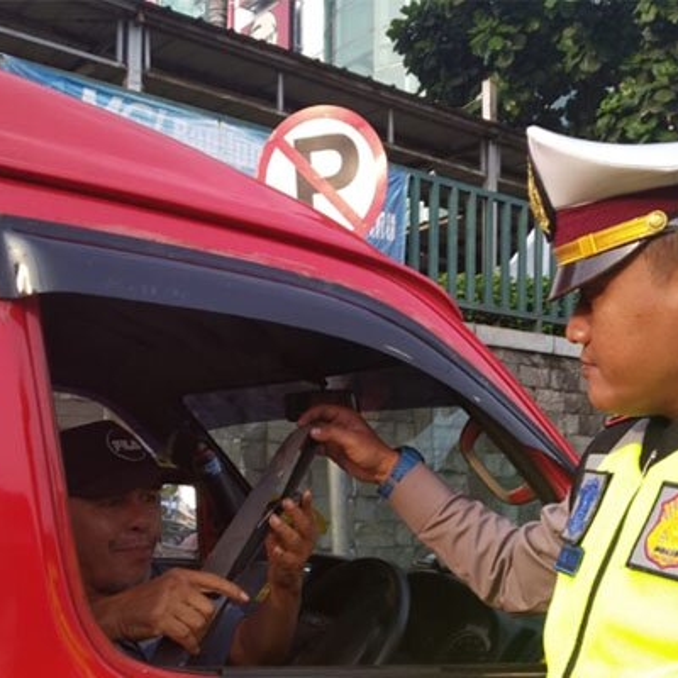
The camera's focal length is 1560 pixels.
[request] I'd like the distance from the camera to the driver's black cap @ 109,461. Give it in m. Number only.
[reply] 2.060
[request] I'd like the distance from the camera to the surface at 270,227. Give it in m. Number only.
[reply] 1.678
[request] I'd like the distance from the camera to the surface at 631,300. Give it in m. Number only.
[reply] 1.532
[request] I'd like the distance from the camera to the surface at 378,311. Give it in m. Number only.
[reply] 1.732
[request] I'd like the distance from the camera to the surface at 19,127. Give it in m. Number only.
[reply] 1.556
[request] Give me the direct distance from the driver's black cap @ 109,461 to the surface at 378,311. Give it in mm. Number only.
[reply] 520
